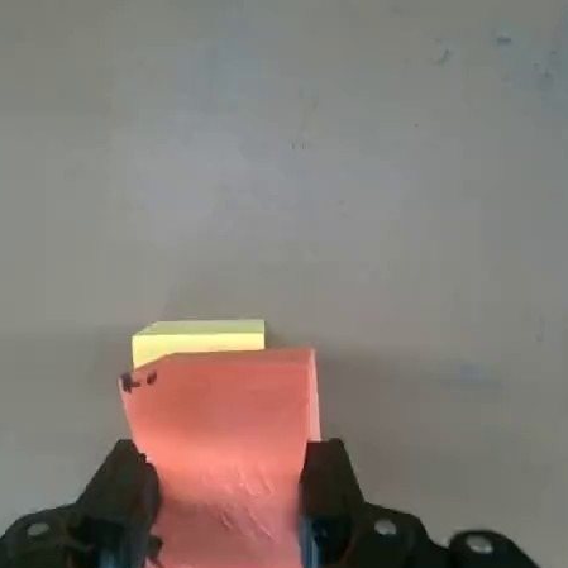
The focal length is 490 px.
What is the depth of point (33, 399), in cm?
28.5
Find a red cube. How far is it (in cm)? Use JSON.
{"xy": [220, 433], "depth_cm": 12.1}
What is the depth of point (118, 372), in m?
0.28
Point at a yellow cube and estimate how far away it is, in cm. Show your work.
Pixel: (199, 333)
Edge pixels: (132, 347), (265, 327)
Apparent size = √((265 - 132)² + (347 - 327)²) = 134 px
Actual size ≈ 6.9 cm
Distance from the camera = focal length · actual size / apparent size = 490 · 6.9 / 134 = 25.2 cm
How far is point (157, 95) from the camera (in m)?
0.27
